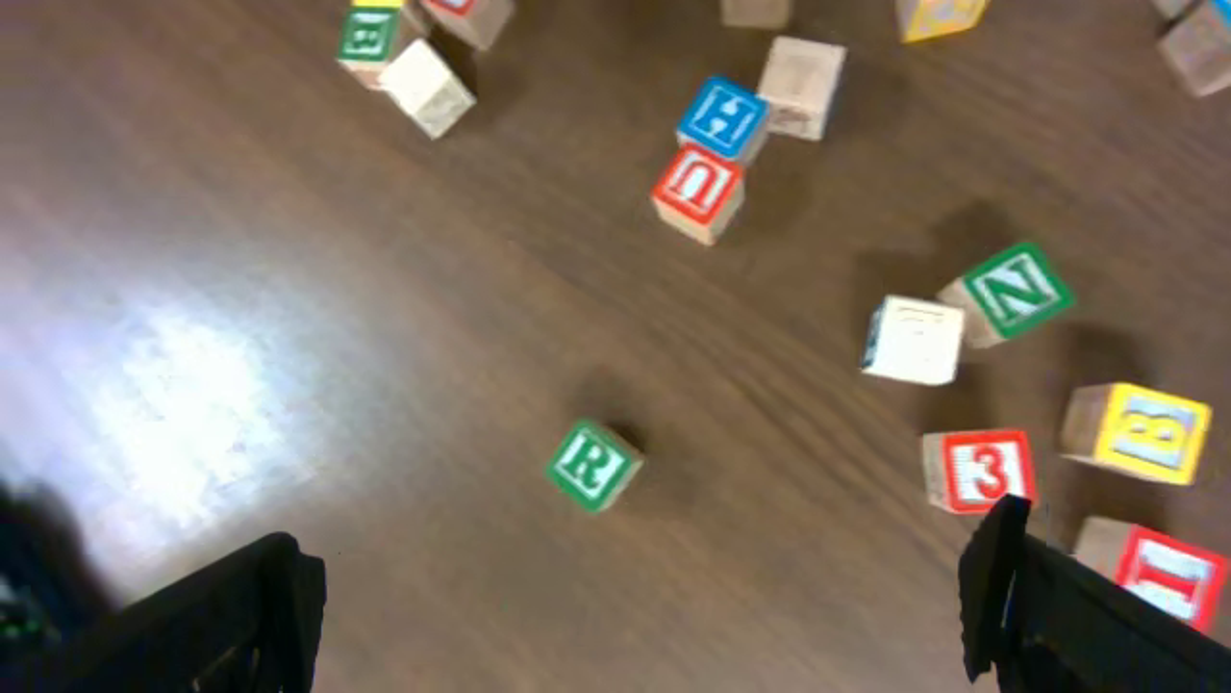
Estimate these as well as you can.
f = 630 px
(1) the depth at the yellow-faced cube located at (1135, 430)? A rough figure will do. Answer in a sentence.
Solution: The yellow-faced cube located at (1135, 430) has a depth from the camera of 225 mm.
(2) Estimate the blue cube located at (724, 122)'s real width, not how big it looks in the image. A rough figure will do. Answer in a sentence.
Solution: In reality, the blue cube located at (724, 122) is 35 mm wide.
(3) Estimate depth: the blue cube located at (724, 122). A rough figure will do. Answer in a sentence.
Solution: The picture puts the blue cube located at (724, 122) at a depth of 274 mm.
